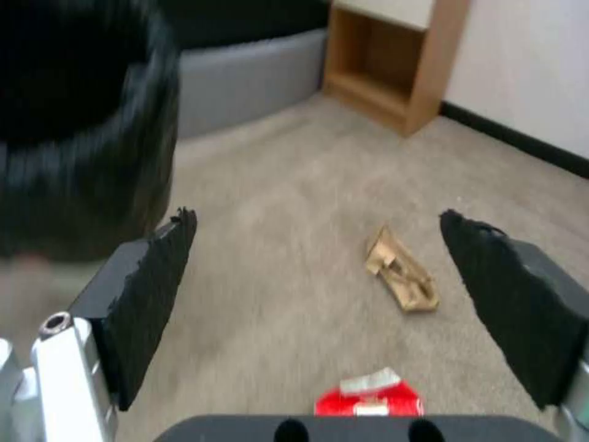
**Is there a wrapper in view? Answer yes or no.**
Yes.

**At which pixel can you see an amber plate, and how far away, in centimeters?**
The camera can't see the amber plate from here.

